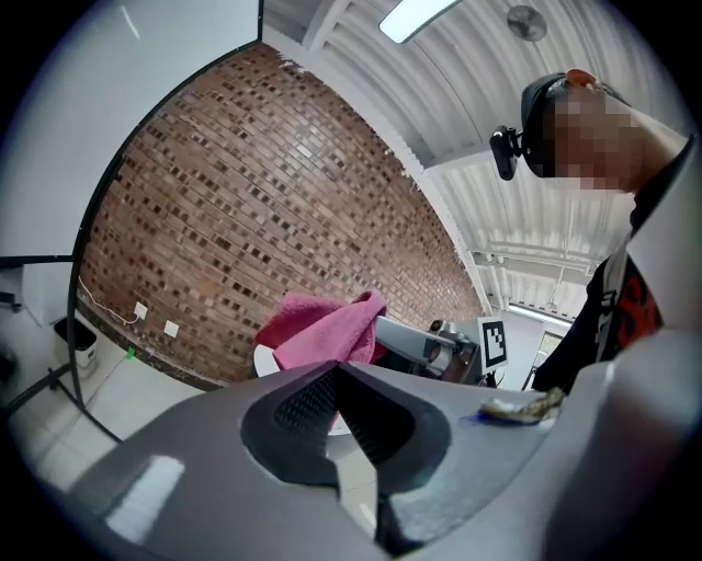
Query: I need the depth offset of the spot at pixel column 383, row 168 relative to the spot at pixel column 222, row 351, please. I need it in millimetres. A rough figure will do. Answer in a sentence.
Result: The front-to-back separation from the spot at pixel column 222, row 351 back to the spot at pixel column 383, row 168 is 440mm.
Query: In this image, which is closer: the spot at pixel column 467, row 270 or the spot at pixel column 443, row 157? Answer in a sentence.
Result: Of the spot at pixel column 467, row 270 and the spot at pixel column 443, row 157, the one in front from the camera's view is the spot at pixel column 443, row 157.
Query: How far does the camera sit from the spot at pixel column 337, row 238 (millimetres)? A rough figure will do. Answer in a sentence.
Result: From where the picture was taken, the spot at pixel column 337, row 238 is about 1112mm away.
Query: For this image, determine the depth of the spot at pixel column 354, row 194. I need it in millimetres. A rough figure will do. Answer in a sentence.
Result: The spot at pixel column 354, row 194 has a depth from the camera of 1134mm.
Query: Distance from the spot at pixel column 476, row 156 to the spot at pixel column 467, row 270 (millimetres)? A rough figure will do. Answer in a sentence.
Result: The vector from the spot at pixel column 467, row 270 to the spot at pixel column 476, row 156 has a length of 1817mm.
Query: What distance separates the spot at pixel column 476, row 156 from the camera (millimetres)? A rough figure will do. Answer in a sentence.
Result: The photo places the spot at pixel column 476, row 156 at a depth of 1073mm.
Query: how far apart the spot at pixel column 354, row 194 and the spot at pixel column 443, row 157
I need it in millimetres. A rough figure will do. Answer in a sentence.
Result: The Euclidean distance from the spot at pixel column 354, row 194 to the spot at pixel column 443, row 157 measures 1109mm.
